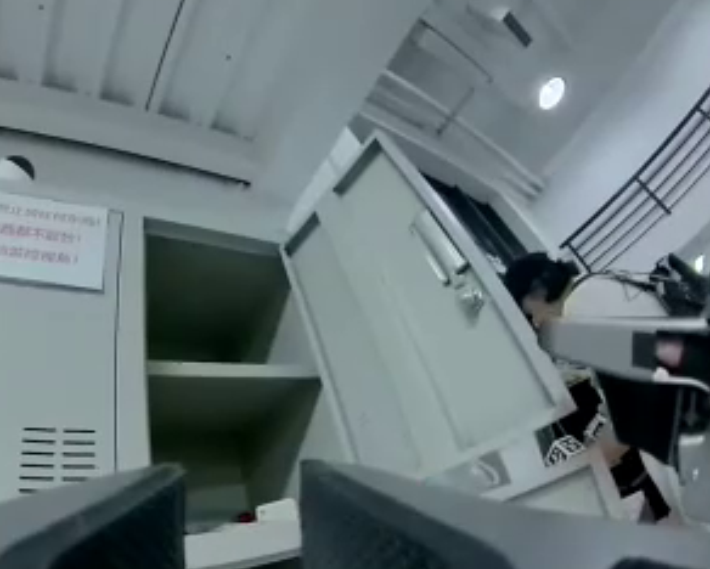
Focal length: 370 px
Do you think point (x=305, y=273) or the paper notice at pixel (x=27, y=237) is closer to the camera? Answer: The paper notice at pixel (x=27, y=237)
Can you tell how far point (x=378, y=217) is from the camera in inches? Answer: 20.0 inches
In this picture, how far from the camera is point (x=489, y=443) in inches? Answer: 13.5 inches
